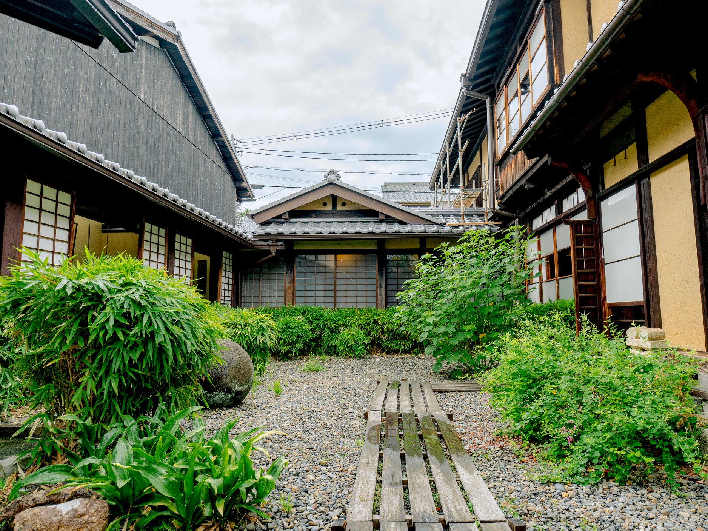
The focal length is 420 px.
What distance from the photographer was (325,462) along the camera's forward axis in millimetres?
3141

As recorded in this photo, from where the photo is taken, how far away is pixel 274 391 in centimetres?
558

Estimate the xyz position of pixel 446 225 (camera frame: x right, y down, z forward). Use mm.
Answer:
(2504, -1060, 11179)

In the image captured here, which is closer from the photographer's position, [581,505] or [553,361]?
[581,505]

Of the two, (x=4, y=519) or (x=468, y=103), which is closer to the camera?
(x=4, y=519)

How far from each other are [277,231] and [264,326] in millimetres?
4792

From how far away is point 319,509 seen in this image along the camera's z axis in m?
2.41

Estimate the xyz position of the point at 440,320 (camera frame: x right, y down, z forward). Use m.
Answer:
(1.27, 0.80, 6.05)

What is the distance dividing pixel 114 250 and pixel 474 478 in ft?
39.6

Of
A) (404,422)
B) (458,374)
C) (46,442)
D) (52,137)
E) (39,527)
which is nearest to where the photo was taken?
(39,527)

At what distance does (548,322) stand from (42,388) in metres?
5.12

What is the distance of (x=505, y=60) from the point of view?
905cm

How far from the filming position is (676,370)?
271 centimetres

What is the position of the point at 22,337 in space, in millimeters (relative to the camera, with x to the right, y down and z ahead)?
(-2146, 468, 2897)

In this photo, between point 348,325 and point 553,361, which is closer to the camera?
point 553,361

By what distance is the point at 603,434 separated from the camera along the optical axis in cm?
252

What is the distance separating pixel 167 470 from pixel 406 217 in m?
10.4

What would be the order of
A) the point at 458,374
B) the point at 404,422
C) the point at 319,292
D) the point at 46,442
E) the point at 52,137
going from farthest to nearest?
the point at 319,292 → the point at 458,374 → the point at 52,137 → the point at 404,422 → the point at 46,442

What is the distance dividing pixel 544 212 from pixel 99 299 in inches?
327

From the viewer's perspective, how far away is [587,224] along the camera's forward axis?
6.03 meters

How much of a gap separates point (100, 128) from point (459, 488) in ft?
29.8

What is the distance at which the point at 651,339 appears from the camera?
3.50 metres

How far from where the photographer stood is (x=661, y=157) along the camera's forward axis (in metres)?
4.43
